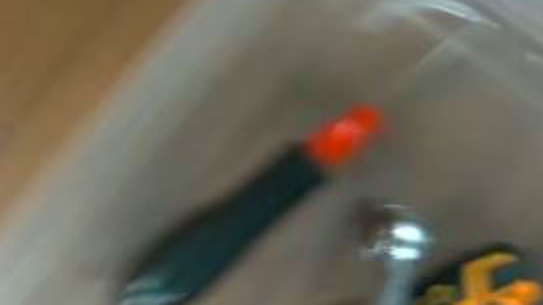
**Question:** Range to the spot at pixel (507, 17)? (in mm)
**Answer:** 223 mm.

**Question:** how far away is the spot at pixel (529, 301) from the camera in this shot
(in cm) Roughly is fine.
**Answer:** 21 cm.

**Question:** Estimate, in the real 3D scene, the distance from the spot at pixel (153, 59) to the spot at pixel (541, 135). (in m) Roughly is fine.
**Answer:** 0.13 m.

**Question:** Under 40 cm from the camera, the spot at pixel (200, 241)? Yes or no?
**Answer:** Yes.

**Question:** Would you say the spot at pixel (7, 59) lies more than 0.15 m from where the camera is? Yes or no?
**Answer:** Yes.

